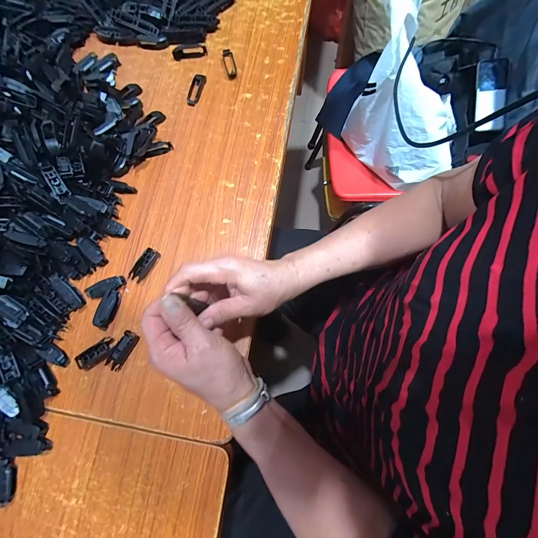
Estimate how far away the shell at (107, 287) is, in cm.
38.3
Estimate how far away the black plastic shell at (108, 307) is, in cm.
37.5
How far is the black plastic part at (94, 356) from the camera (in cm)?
36.3
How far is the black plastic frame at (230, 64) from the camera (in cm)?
46.9
